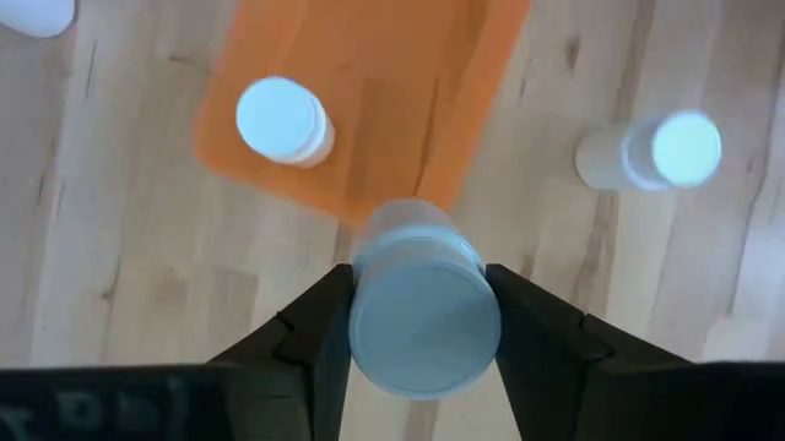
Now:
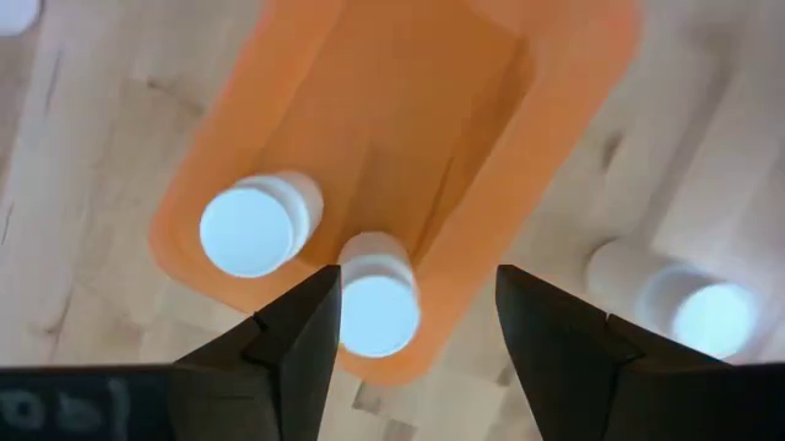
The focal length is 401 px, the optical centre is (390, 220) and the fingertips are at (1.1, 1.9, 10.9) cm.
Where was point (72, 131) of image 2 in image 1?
[110, 106]
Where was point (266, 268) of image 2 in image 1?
[300, 149]
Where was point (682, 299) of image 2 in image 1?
[655, 132]
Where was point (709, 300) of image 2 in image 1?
[679, 127]
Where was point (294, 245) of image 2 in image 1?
[317, 139]
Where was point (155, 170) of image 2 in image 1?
[183, 127]
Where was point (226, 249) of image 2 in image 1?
[262, 135]
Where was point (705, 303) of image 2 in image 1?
[676, 130]
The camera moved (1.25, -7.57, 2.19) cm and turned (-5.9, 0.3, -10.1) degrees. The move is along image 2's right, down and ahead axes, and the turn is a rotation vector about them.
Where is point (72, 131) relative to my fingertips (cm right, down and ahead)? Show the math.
Match in image 1: (110, 106)
Lens distortion: small
Without the rotation = (110, 106) rotated by (5.9, -0.3, 10.1) degrees = (124, 9)
Shift in y = 9 - 131 = -122 px
Pixels from centre = 9 - 220 = -211 px
Depth = (focal length × move down - pixels from centre × move ahead) / shift = (401 × (-7.57) - (-211) × 2.19) / (-122) = (-3035.57 - (-462.09)) / (-122) = -2573.48 / (-122) = 21.1 cm
Right of the camera ≈ -17.0 cm
Down from the camera ≈ -4.8 cm
Offset = (right, down, depth) - fingertips = (-17.0, -4.8, 21.1) - (1.1, 1.9, 10.9) = (-18.1, -6.7, 10.2) cm
Between the fingers? no
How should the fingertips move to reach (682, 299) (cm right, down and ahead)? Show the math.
Match in image 1: (655, 132)
Lens distortion: small
Without the rotation = (655, 132) rotated by (5.9, -0.3, 10.1) degrees = (673, 137)
Shift in y = 137 - 299 = -162 px
Pixels from centre = 137 - 220 = -83 px
Depth = (focal length × move down - pixels from centre × move ahead) / shift = (401 × (-7.57) - (-83) × 2.19) / (-162) = (-3035.57 - (-181.77)) / (-162) = -2853.8 / (-162) = 17.6 cm
Right of the camera ≈ 13.0 cm
Down from the camera ≈ 3.6 cm
Offset = (right, down, depth) - fingertips = (13.0, 3.6, 17.6) - (1.1, 1.9, 10.9) = (11.9, 1.7, 6.7) cm
Between the fingers? no
